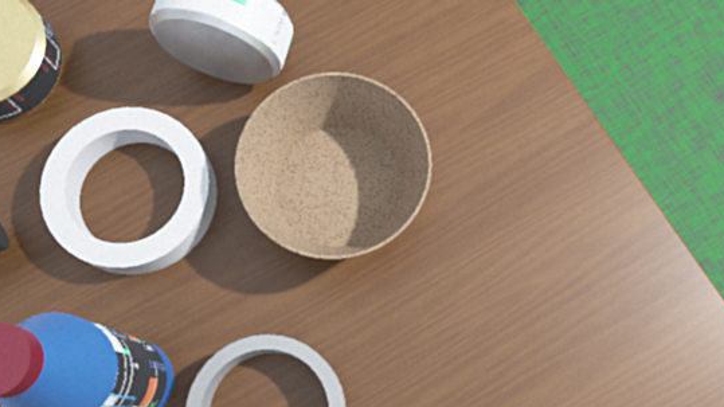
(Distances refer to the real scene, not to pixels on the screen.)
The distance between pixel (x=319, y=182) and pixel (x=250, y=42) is 10.0cm.
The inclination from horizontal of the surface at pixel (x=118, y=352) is 90 degrees.
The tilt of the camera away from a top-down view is 17 degrees.
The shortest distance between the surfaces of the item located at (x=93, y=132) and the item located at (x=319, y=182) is 2.7cm.
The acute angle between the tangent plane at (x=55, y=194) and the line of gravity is 90 degrees.
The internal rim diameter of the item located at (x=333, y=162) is 11.5cm.
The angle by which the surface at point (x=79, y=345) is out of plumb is 22 degrees.
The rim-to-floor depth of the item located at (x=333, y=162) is 4.5cm.
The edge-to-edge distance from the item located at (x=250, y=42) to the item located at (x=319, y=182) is 1.7cm.
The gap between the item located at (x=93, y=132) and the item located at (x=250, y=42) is 4.0cm.
